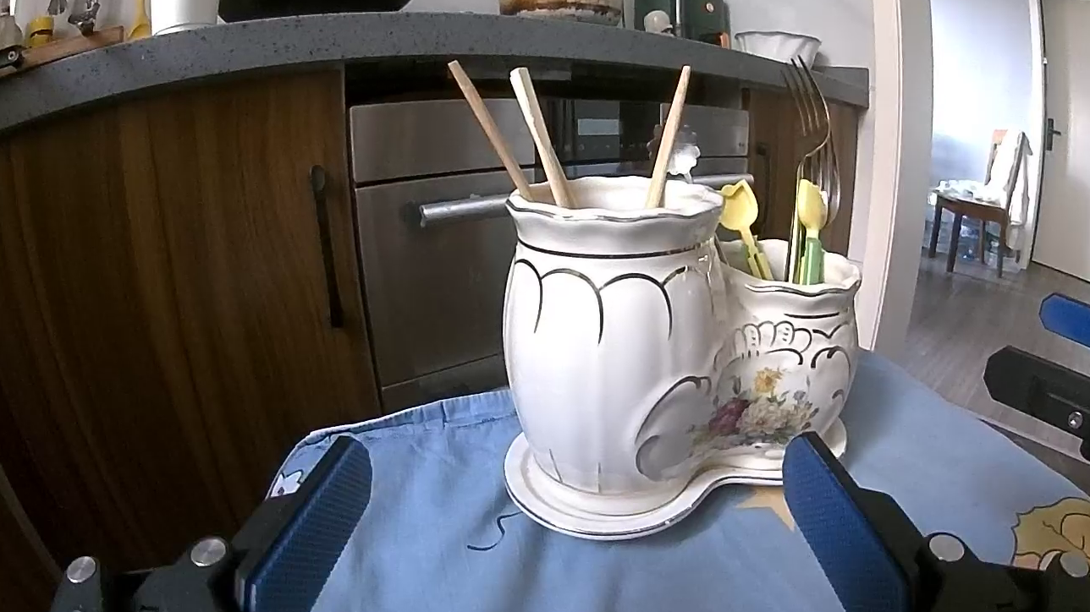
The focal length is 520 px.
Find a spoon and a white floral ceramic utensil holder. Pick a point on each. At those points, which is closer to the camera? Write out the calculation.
Spoon: at (740, 204), depth ~ 26.5 cm
White floral ceramic utensil holder: at (656, 365), depth ~ 18.0 cm
Compare the depths: 18.0 < 26.5
Closer to the camera: white floral ceramic utensil holder
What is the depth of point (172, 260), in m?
0.356
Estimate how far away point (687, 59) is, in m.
0.610
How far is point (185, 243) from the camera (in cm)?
36.1
